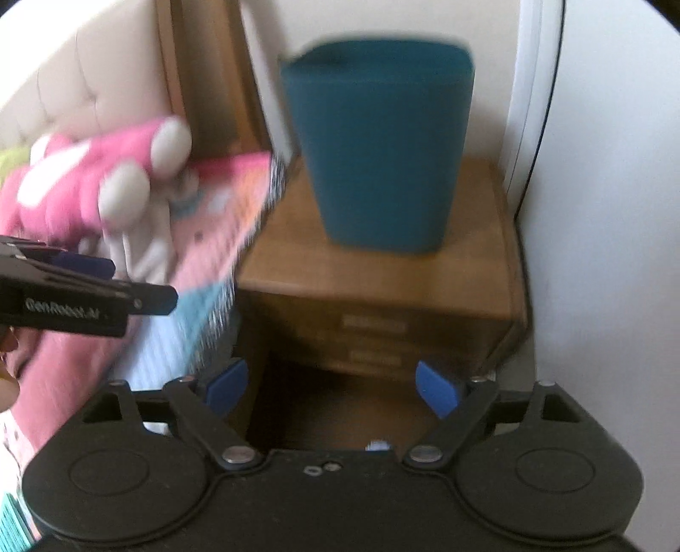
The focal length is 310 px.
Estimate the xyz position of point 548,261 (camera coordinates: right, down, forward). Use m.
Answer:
(0.352, -0.045, 0.406)

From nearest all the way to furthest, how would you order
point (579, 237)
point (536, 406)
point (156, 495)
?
1. point (156, 495)
2. point (536, 406)
3. point (579, 237)

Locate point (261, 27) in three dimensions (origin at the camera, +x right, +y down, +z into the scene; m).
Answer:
(-0.128, -0.524, 0.459)

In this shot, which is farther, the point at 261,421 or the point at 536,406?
the point at 261,421

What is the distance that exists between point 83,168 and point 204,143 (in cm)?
28.5

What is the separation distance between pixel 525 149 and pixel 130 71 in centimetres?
82.3

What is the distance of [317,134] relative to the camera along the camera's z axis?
33.9 centimetres

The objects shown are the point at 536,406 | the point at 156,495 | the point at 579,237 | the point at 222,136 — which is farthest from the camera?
the point at 222,136

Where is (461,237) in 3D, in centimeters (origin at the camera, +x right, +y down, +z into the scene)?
(23.1, -8.9, 49.4)

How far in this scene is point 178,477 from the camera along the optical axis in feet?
0.151

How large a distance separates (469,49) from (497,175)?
0.276 m

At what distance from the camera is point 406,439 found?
731 millimetres

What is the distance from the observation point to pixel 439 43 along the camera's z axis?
329 millimetres

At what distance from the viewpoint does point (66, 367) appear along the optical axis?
34.0 centimetres

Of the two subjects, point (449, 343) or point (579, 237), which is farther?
point (449, 343)

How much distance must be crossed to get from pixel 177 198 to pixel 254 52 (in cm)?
35.0

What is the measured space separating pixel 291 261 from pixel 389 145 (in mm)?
266

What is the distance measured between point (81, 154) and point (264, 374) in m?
0.744

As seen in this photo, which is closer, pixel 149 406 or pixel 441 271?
pixel 149 406

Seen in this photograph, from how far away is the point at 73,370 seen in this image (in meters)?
0.348

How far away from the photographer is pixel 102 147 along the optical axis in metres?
0.496

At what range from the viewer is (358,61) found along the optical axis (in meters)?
0.393

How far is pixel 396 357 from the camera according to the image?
2.089 feet
